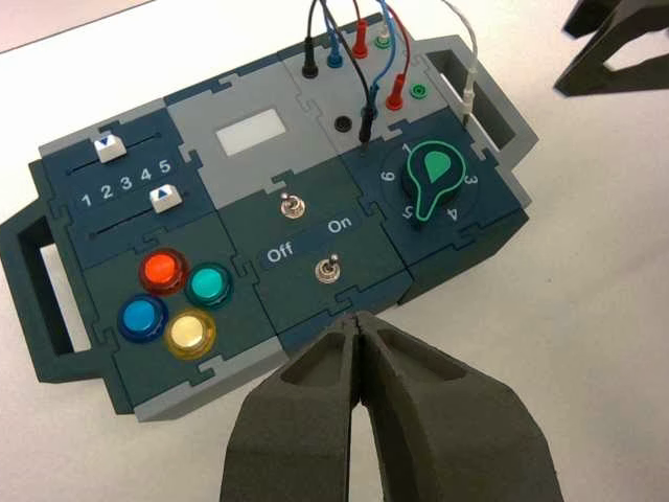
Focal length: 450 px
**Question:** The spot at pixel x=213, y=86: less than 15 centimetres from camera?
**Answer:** No

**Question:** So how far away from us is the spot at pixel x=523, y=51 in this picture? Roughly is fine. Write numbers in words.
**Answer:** Forty-nine centimetres

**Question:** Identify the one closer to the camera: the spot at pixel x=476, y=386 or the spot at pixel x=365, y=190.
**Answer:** The spot at pixel x=476, y=386

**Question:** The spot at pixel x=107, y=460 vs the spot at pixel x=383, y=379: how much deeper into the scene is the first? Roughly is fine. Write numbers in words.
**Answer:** Twenty-four centimetres

